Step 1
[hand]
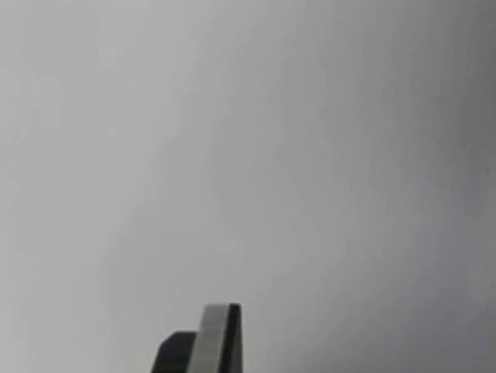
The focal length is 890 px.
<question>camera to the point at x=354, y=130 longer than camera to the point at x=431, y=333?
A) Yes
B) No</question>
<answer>B) No</answer>
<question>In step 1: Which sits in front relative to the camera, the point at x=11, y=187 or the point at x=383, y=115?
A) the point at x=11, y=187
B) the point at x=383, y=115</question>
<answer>A) the point at x=11, y=187</answer>
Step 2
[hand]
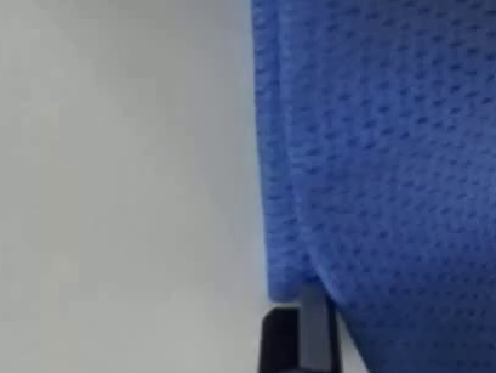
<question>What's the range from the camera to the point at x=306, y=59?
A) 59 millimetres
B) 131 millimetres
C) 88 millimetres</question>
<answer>B) 131 millimetres</answer>
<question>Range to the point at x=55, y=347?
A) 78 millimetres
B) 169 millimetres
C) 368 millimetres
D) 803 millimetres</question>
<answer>B) 169 millimetres</answer>
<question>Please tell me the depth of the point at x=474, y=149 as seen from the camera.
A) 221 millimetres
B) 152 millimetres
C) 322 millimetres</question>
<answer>B) 152 millimetres</answer>
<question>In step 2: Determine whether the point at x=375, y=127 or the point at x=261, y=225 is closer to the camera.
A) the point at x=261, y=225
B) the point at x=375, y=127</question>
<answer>B) the point at x=375, y=127</answer>
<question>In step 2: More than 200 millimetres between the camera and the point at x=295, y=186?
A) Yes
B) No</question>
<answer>B) No</answer>
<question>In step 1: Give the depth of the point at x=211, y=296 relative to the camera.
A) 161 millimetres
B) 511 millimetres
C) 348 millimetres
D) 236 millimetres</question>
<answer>C) 348 millimetres</answer>
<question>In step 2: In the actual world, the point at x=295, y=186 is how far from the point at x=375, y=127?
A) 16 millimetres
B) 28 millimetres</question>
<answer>A) 16 millimetres</answer>
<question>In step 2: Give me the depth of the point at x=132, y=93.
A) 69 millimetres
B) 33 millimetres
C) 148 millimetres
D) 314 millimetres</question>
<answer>C) 148 millimetres</answer>
